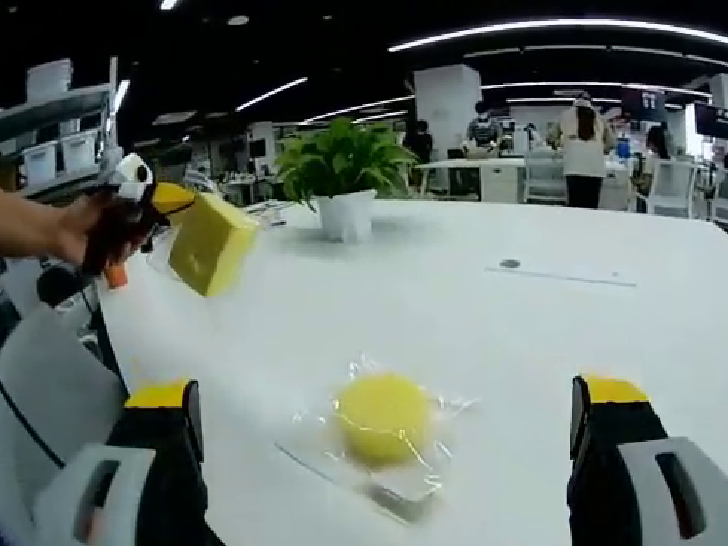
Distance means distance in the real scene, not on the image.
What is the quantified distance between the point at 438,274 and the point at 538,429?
372 mm

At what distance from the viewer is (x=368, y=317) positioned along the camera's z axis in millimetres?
461

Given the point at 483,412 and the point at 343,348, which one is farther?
the point at 343,348

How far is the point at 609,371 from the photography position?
0.252 meters

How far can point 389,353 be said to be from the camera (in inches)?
14.66

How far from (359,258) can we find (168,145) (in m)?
5.921

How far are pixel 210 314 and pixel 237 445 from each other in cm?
32.2

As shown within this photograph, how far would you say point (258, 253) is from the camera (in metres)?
0.839

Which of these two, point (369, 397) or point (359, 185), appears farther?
point (359, 185)

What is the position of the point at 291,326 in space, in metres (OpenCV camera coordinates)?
(-0.110, 0.081, 0.460)

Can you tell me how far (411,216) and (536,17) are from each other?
364.7 centimetres

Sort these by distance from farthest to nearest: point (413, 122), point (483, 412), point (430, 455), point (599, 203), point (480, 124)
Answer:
1. point (413, 122)
2. point (480, 124)
3. point (599, 203)
4. point (483, 412)
5. point (430, 455)

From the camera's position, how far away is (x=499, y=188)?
2880 mm

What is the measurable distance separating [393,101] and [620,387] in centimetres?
623.4

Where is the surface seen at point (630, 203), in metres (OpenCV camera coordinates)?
(2.447, -0.589, 2.062)

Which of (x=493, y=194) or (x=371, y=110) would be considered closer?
(x=493, y=194)

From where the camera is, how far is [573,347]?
30.7 centimetres

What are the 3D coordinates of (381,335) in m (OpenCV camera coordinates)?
(0.023, 0.083, 0.411)

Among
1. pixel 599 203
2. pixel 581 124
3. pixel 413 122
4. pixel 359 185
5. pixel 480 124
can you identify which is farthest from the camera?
pixel 413 122

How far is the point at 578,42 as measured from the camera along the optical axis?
9.678ft

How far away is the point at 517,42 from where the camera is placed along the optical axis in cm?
349.8

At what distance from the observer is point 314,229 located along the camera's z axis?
1015mm

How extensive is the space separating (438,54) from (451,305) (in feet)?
18.417
